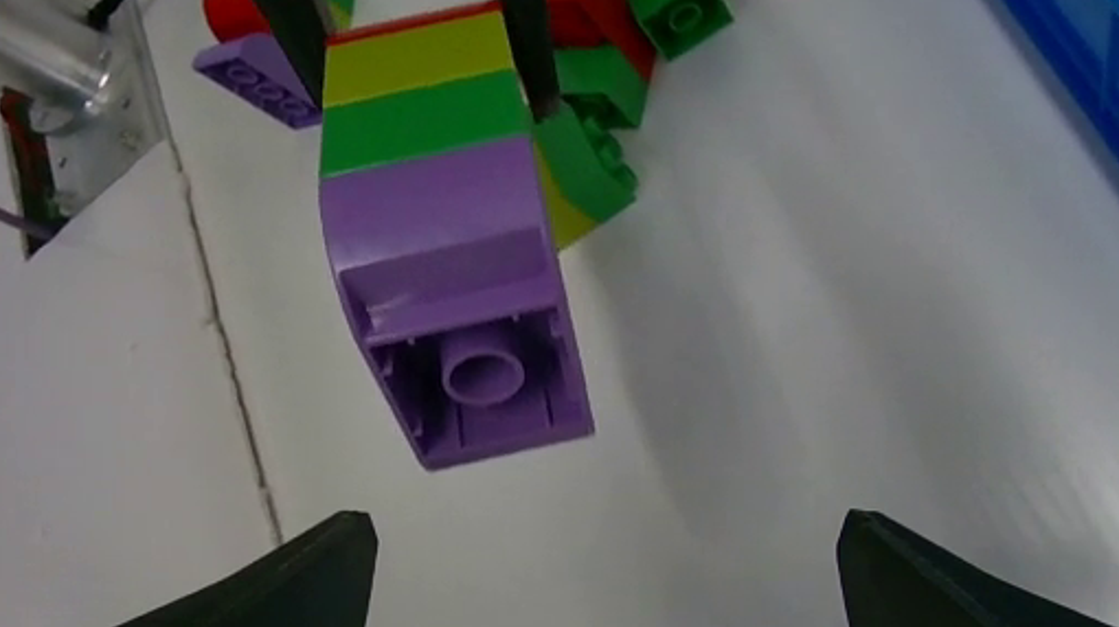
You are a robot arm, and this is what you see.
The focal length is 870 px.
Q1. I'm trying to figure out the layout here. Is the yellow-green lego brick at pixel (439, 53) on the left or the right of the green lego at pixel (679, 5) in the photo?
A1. left

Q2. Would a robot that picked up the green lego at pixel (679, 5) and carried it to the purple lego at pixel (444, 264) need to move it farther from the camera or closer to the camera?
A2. closer

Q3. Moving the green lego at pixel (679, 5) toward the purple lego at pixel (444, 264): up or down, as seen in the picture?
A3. down

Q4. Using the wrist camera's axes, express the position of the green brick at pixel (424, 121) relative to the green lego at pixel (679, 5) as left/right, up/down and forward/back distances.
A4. 5.3 cm left / 11.4 cm down / 20.0 cm back

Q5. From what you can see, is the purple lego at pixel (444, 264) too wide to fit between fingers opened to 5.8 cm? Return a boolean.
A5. false

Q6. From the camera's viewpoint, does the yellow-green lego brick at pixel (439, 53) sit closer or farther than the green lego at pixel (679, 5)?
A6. closer

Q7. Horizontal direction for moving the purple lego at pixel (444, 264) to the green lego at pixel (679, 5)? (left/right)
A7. right

